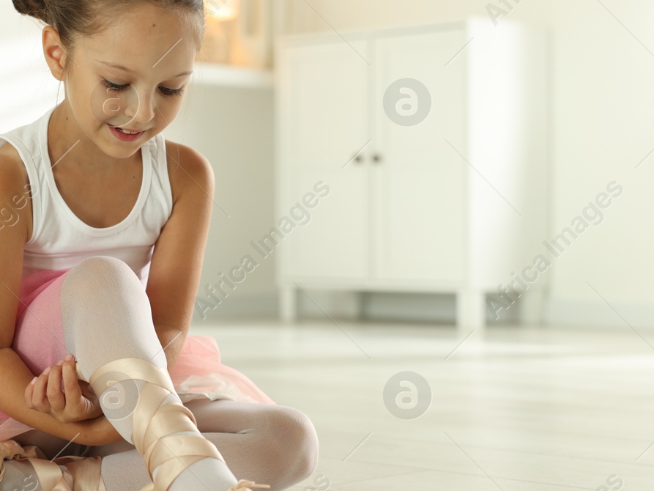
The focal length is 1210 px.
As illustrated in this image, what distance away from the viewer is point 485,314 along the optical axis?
4.45 metres

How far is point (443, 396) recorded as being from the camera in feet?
7.79

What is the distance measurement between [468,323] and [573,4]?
1.20 metres

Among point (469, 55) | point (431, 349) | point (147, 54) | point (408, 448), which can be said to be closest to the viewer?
point (147, 54)

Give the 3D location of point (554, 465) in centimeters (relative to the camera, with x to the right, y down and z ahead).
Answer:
(30, 29, 162)

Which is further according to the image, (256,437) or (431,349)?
(431,349)

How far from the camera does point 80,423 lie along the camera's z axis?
1223mm

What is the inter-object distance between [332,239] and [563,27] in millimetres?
1129

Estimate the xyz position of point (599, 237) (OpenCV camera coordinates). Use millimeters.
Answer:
(949, -27, 4292)

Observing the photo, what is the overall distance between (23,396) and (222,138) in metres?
3.68

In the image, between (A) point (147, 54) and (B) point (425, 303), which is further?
(B) point (425, 303)

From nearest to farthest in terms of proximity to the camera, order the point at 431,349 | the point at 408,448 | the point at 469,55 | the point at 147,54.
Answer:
the point at 147,54
the point at 408,448
the point at 431,349
the point at 469,55

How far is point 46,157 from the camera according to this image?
1.36 m

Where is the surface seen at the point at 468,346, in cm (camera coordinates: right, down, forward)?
(40, 29, 348)

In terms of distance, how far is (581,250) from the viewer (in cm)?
435

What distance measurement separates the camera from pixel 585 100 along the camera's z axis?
14.3 ft

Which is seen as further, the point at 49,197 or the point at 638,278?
the point at 638,278

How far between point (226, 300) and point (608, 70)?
1702 millimetres

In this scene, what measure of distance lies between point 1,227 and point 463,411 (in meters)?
1.10

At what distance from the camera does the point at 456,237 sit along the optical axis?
165 inches

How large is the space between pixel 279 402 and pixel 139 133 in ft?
3.38

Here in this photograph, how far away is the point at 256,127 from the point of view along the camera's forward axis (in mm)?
5024

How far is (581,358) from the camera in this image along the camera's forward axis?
10.3ft
